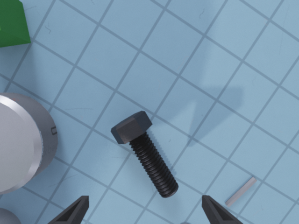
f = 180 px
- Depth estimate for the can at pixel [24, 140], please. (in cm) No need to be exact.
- Around 14 cm.
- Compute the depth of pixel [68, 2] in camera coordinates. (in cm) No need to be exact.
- The depth is 16 cm.
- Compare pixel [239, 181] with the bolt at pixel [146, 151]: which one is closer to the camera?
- Pretty sure it's the bolt at pixel [146, 151].
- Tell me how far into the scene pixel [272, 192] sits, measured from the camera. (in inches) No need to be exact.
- 7 in or so.
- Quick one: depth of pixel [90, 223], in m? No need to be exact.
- Pixel [90, 223] sits about 0.19 m away.
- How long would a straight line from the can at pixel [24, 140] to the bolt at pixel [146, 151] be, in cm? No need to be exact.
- It comes to 10 cm.
